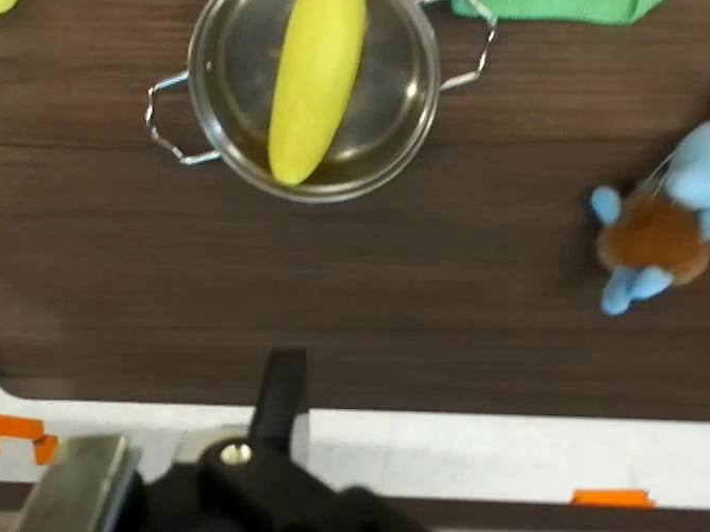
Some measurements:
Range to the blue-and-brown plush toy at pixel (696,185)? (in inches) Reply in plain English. Around 12.5 in.
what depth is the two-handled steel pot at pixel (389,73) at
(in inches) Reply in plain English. It's about 12.7 in away.
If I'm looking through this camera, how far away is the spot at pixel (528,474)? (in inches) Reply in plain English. About 52.9 in.
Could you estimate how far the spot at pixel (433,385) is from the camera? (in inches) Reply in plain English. It's about 16.0 in away.
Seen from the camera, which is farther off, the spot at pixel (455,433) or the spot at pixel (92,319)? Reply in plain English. The more distant is the spot at pixel (455,433).
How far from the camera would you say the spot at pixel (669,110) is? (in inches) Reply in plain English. It's about 13.1 in away.
